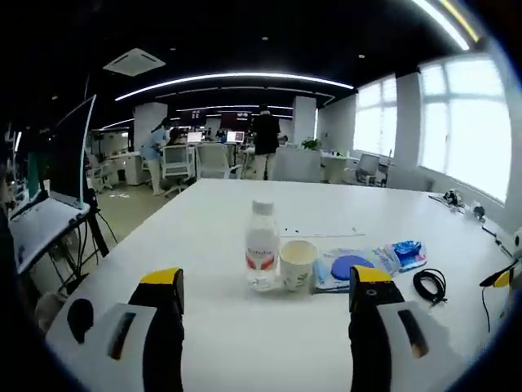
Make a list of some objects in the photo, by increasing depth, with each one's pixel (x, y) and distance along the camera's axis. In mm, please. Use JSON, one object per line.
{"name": "clear plastic bottle", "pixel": [262, 236], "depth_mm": 243}
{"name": "white paper cup", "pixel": [297, 257], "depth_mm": 282}
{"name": "blue wet wipes pack", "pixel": [331, 269], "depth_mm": 322}
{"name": "gray office chair", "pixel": [293, 165], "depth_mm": 1650}
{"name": "gray office chair", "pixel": [212, 161], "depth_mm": 2257}
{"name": "gray office chair", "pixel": [177, 160], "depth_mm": 2561}
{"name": "gray office chair", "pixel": [364, 173], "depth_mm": 2692}
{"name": "computer monitor", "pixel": [196, 136], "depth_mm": 3209}
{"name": "computer monitor", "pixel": [232, 136], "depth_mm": 3333}
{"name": "green potted plant", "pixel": [311, 144], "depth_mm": 3558}

